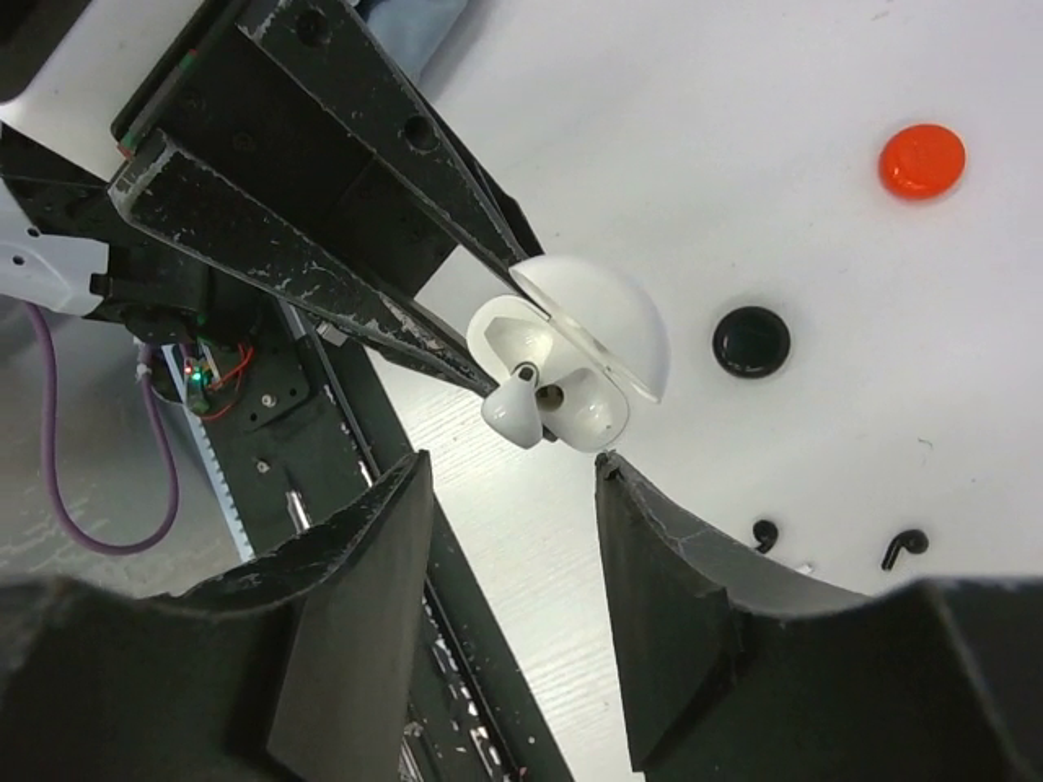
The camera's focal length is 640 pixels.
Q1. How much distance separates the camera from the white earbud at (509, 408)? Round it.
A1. 15 cm

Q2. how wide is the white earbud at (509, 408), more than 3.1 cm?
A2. nope

